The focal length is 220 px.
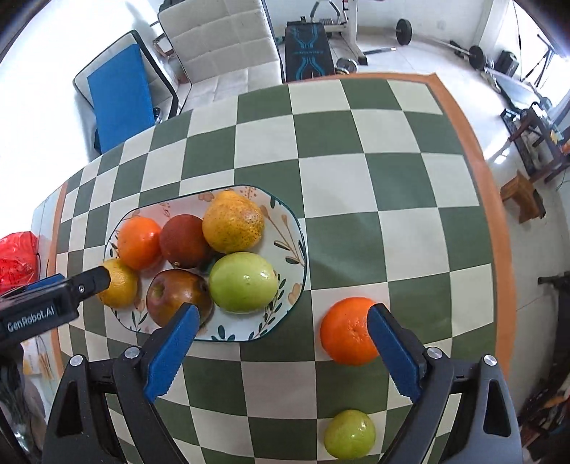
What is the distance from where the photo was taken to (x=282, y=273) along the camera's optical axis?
8.34 inches

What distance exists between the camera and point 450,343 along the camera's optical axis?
6.90 inches

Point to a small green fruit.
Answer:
(349, 434)

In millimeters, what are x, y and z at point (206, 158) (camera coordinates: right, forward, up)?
(-104, 275, 99)

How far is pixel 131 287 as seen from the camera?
0.211 m

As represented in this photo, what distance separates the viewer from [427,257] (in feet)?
0.670

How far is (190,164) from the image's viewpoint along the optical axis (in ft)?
0.911

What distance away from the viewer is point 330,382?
18.9 centimetres

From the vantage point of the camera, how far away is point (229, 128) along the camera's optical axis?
282mm

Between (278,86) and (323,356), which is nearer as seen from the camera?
(323,356)

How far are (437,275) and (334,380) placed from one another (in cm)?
15.5

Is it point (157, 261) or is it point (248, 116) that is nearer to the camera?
point (157, 261)

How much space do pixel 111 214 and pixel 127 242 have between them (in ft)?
0.489

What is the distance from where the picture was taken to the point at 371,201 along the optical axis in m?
0.228

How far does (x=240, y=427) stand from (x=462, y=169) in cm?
42.9

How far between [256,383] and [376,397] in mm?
132

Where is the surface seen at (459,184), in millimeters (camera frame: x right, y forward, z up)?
(222, 216, 64)

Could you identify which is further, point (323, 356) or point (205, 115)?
point (205, 115)
